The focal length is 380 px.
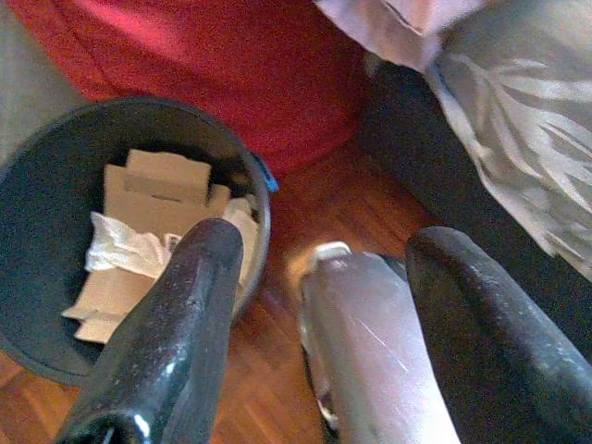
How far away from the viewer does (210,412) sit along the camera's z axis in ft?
0.221

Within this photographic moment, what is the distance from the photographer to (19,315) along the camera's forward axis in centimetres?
37.9

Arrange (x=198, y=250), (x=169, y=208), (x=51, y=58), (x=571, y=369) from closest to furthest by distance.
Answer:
1. (x=571, y=369)
2. (x=198, y=250)
3. (x=51, y=58)
4. (x=169, y=208)

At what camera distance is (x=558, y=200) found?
1.262 feet

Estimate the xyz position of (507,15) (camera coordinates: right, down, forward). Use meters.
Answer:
(0.190, -0.186, 0.326)

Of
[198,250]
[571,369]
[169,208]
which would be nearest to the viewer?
[571,369]

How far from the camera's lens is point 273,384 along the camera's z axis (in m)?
0.575

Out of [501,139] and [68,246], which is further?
[68,246]

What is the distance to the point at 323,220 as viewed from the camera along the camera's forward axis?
655mm

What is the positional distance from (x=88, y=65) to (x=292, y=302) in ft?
1.410

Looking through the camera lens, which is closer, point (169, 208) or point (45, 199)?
point (45, 199)

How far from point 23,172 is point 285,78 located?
322 mm

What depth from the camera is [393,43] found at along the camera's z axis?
0.378 m

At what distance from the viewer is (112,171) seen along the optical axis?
1.558ft

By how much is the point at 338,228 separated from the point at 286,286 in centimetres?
13.4

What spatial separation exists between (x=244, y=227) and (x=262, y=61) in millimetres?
197

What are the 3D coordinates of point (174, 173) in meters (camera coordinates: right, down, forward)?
(-0.154, -0.063, 0.473)

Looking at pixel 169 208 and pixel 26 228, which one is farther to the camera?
pixel 169 208

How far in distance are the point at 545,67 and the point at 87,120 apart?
1.513 feet

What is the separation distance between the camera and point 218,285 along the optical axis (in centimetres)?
7.4

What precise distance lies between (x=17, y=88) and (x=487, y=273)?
1.799ft

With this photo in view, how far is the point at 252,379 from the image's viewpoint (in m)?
0.578

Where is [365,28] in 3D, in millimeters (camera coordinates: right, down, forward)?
(71, -195, 368)
